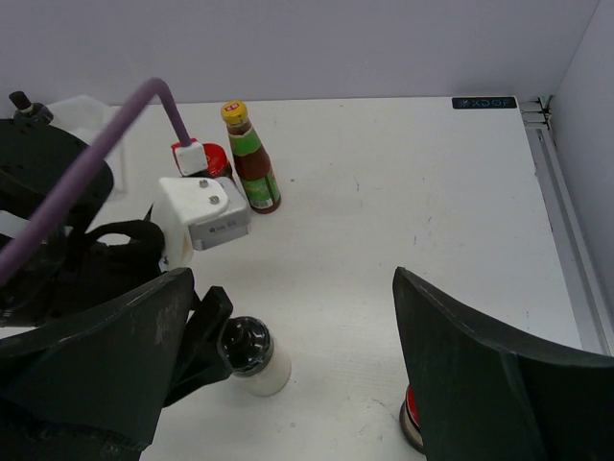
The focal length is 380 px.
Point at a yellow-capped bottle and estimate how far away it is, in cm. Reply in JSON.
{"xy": [252, 160], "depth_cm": 51.9}
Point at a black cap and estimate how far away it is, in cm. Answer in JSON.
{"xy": [20, 100], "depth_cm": 66.4}
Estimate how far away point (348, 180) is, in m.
0.626
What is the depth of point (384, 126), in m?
0.688
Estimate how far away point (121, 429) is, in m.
0.094
